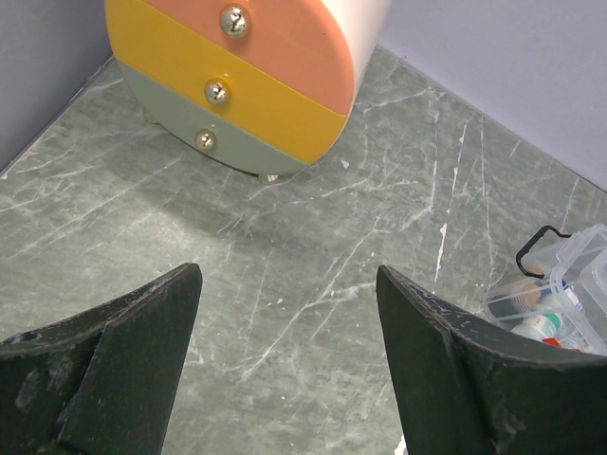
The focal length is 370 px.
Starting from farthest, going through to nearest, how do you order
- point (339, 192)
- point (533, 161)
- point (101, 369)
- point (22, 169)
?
point (533, 161) > point (339, 192) > point (22, 169) > point (101, 369)

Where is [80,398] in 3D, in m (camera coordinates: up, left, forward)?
(-0.032, 0.042, 0.069)

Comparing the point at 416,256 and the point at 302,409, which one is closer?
the point at 302,409

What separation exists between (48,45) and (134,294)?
398 millimetres

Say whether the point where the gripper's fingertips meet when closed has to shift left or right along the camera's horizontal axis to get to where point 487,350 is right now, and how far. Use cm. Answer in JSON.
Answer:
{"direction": "right", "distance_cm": 3.3}

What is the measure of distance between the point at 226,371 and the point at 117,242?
0.573 ft

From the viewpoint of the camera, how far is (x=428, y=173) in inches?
22.99

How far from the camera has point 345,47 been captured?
273mm

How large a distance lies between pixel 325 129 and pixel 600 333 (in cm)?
38.1

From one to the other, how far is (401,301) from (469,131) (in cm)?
64.0

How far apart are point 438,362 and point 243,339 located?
0.335 meters

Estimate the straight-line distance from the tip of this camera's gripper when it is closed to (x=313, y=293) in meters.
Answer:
0.298

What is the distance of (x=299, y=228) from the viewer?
0.467 m

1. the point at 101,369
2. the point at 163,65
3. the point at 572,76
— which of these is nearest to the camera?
the point at 101,369

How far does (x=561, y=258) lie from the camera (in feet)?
1.435

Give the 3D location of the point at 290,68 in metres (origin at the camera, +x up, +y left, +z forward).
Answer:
(0.129, 0.009, 0.295)

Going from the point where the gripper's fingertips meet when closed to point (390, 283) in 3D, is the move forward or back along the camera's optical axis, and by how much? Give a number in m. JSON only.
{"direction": "back", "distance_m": 0.020}

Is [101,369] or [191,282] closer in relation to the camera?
[101,369]

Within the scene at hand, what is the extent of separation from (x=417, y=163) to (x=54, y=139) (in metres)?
0.487

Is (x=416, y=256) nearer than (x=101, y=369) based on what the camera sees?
No

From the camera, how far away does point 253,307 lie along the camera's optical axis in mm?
410

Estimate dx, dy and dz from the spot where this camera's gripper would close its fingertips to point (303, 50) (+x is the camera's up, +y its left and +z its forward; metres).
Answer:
(0.154, 0.000, 0.129)

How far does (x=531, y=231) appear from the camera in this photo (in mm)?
623

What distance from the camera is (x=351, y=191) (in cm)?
51.7

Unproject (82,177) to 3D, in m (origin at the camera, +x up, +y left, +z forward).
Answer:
(0.056, 0.235, 0.395)

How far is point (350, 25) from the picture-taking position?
276 mm

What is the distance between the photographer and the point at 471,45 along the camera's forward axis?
622mm
